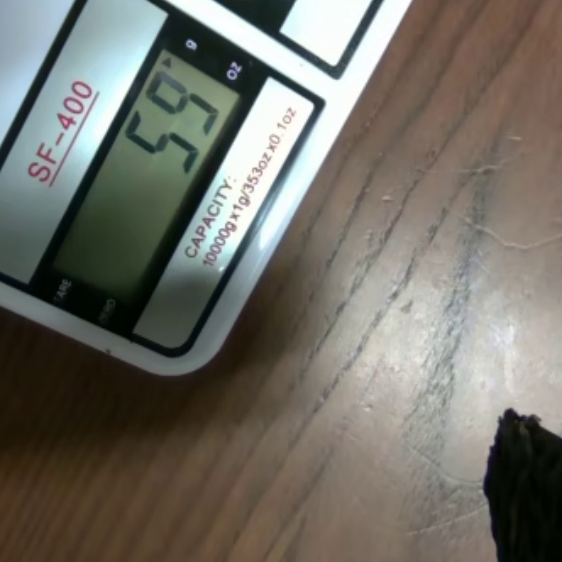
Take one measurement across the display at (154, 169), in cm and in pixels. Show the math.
Actual size ≈ 5.3 cm
Edges: (97, 287), (202, 73)
Size in the image = sqrt((202 - 97)^2 + (287 - 73)^2) = 238 px
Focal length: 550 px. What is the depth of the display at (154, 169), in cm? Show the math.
Depth = focal length * actual size / size in the image = 550 * 5.3 / 238 = 12.2 cm
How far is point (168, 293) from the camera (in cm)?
12.8
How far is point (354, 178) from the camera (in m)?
0.144
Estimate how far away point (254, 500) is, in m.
0.154
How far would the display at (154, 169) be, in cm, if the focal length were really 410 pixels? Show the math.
Depth = focal length * actual size / size in the image = 410 * 5.3 / 238 = 9.1 cm
